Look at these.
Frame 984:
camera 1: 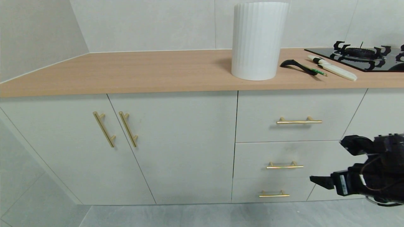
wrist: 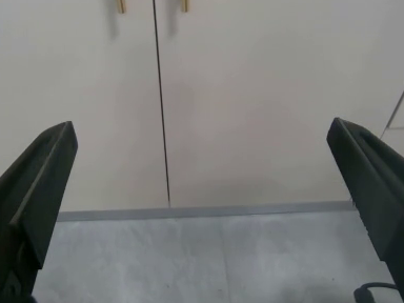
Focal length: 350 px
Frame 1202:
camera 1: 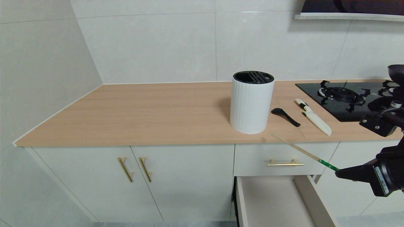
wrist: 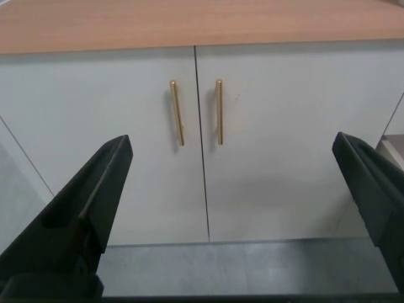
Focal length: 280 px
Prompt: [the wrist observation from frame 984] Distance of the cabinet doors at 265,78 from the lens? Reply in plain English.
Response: 536 millimeters or so.

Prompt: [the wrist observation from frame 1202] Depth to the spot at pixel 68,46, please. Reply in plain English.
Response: The depth is 440 millimeters.

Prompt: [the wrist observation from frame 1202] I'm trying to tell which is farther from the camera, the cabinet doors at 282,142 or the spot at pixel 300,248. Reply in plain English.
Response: My answer is the spot at pixel 300,248.

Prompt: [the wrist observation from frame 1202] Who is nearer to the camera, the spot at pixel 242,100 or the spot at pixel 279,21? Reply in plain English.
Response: Looks like the spot at pixel 279,21.

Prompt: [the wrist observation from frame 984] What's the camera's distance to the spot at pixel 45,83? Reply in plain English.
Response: Around 497 millimeters.

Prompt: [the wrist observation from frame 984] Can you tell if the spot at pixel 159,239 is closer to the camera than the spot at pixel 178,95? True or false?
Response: False.

